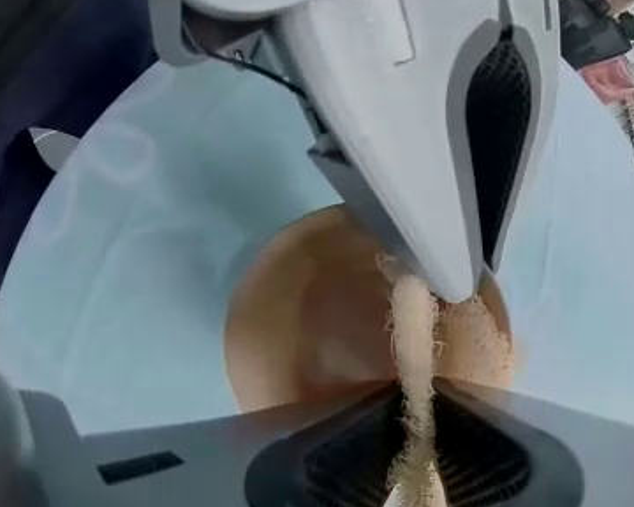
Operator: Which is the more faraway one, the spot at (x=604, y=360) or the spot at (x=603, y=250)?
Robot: the spot at (x=603, y=250)
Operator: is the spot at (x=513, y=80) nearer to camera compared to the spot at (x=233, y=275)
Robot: yes
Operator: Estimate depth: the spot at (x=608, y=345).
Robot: 16.9 centimetres
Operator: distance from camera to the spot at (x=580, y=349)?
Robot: 16.5 centimetres
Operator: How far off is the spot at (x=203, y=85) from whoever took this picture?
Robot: 18.4 centimetres
